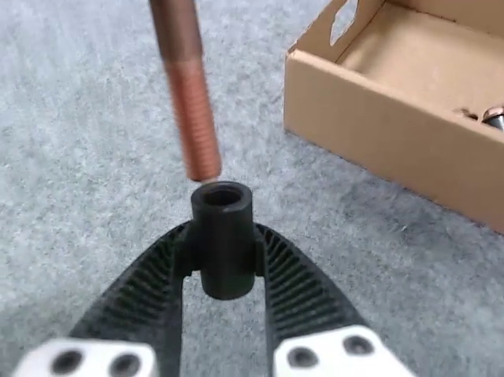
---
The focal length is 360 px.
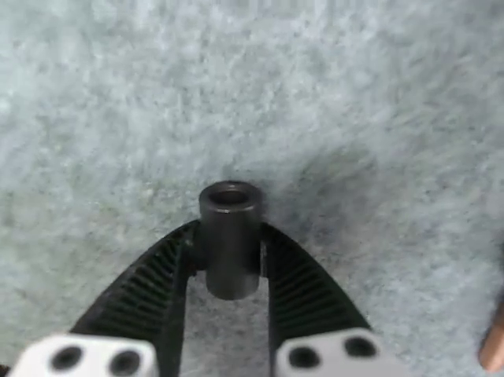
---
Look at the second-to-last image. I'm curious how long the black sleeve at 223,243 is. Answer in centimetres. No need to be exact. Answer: approximately 4 centimeters
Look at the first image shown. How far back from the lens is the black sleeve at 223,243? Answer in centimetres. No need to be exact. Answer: approximately 11 centimeters
